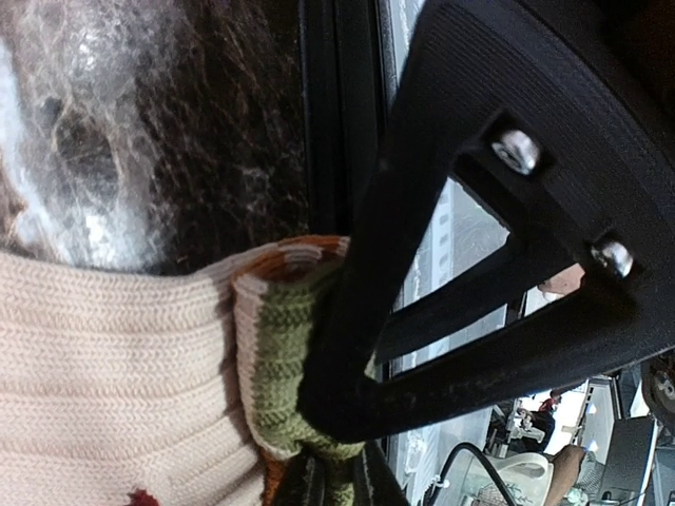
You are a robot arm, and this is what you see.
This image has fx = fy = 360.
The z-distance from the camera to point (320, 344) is 7 cm.
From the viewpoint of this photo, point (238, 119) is 7 cm away.
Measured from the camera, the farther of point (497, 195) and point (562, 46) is point (497, 195).
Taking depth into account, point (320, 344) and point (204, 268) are 3 cm apart.
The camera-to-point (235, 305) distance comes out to 7 cm.
